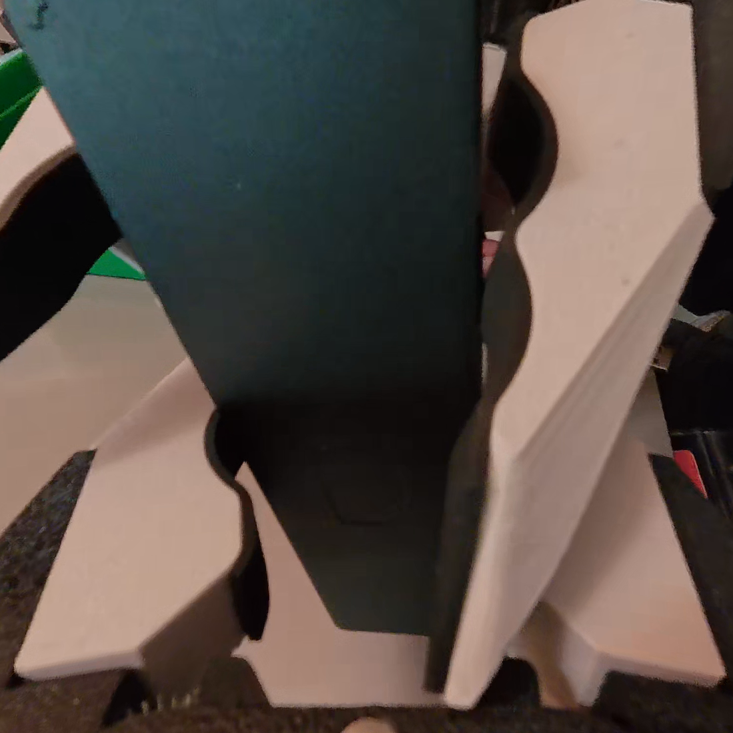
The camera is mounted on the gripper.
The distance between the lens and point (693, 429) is 290 mm.
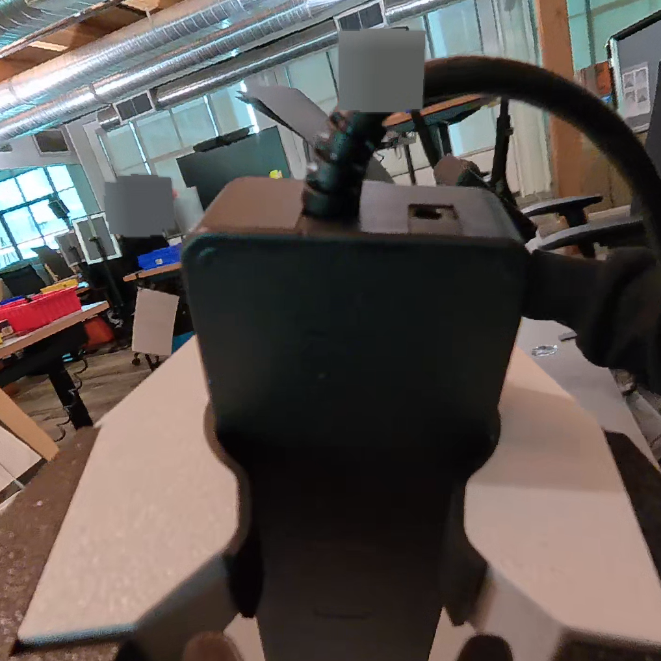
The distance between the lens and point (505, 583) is 64 mm.
